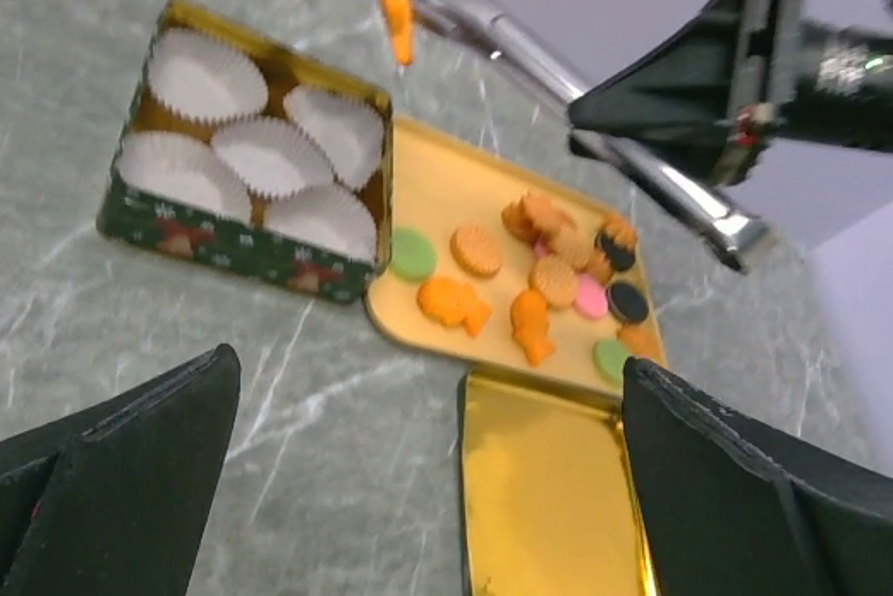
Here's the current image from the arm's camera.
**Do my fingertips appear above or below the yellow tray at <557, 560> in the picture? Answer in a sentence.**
In the picture, the fingertips are above the yellow tray at <557, 560>.

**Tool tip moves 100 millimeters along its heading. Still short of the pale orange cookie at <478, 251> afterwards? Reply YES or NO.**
YES

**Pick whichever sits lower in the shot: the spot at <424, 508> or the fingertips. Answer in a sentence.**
The spot at <424, 508> is lower in the shot.

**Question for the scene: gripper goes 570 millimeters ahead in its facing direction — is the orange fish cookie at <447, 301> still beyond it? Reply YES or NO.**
NO

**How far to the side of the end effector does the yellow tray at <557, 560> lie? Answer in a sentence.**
For the fingers to line up with the yellow tray at <557, 560>, the hand should shift 75 millimeters right.

